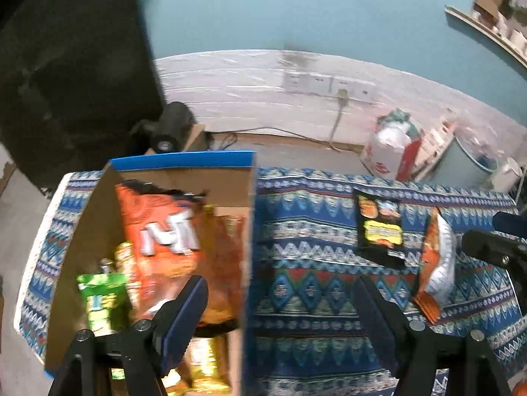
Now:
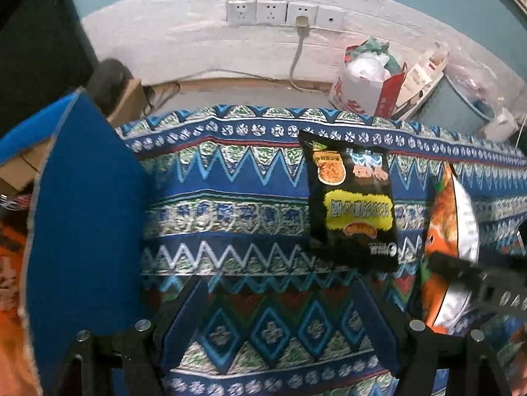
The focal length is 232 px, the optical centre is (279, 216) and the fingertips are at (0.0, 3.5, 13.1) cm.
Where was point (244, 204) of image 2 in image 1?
[323, 226]
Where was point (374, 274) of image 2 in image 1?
[391, 269]
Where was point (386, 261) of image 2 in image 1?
[398, 261]
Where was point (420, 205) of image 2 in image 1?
[420, 234]
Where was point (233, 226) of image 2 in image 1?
[318, 236]
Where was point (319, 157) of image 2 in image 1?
[362, 203]
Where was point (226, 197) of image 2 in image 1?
[314, 221]
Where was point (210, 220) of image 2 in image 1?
[307, 231]
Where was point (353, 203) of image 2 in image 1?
[380, 228]
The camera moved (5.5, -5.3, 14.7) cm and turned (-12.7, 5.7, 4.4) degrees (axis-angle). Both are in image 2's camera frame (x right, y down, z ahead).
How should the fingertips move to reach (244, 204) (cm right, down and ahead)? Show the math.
In image 1: (323, 226)
Lens distortion: small
Corrected for the turn = (323, 226) rotated by (12.7, -5.7, -4.4) degrees = (299, 172)
Shift in x = 299 − 244 = 55 px
Pixels from centre = 299 − 279 = 20 px
Depth = (focal length × move right − pixels from centre × move ahead) ÷ shift = (232 × 5.5 − 20 × 14.7) ÷ 55 = (1276 − 294) ÷ 55 = 982 ÷ 55 = 17.9 cm
Right of the camera = (x − centre x) × depth ÷ focal length = (244 − 279) × 17.9 ÷ 232 = -2.7 cm
Down from the camera = (y − centre y) × depth ÷ focal length = (204 − 216) × 17.9 ÷ 232 = -0.9 cm
Offset = (right, down, depth) − fingertips = (-2.7, -0.9, 17.9) − (0.0, 3.5, 13.1) = (-2.7, -4.4, 4.8) cm
Between the fingers? no
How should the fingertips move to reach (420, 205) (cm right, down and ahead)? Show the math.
In image 1: (420, 234)
Lens distortion: too large to triangulate
Depth ≈ 20.9 cm
Right of the camera ≈ 14.8 cm
Down from the camera ≈ -1.2 cm
Offset = (right, down, depth) − fingertips = (14.8, -1.2, 20.9) − (0.0, 3.5, 13.1) = (14.8, -4.7, 7.8) cm
Between the fingers? no
